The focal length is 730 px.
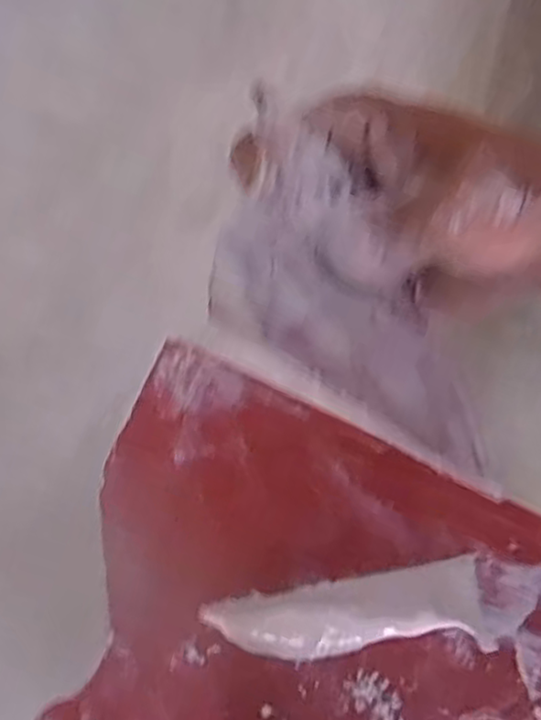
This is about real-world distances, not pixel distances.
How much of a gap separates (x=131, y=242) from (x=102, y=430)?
0.129 meters

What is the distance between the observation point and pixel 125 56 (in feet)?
1.175

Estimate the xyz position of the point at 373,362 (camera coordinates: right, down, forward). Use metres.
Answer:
(0.028, 0.001, 0.207)

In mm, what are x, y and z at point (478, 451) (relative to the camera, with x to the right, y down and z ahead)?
(64, 29, 233)

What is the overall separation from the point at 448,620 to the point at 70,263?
0.251 metres

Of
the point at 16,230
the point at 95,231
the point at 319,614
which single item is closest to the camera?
the point at 319,614

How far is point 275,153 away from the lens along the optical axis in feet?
0.709

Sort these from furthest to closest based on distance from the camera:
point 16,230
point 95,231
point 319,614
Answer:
1. point 95,231
2. point 16,230
3. point 319,614

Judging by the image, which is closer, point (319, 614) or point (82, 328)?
point (319, 614)

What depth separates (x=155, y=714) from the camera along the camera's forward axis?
226mm

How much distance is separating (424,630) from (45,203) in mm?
249

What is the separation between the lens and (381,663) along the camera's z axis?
0.230 metres

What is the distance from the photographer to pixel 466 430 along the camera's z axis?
23.4 centimetres

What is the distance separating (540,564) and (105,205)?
0.264m

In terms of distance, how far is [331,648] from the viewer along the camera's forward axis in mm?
229

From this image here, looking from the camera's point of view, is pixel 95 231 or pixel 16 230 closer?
pixel 16 230

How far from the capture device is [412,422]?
20.8 cm

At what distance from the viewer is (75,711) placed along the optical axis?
0.741ft

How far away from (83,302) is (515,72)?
2.671 ft

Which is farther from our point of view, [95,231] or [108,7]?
[95,231]

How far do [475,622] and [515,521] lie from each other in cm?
3.4

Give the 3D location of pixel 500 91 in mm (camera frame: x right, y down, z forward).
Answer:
(308, -366, 1016)

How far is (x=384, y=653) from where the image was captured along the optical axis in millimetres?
230
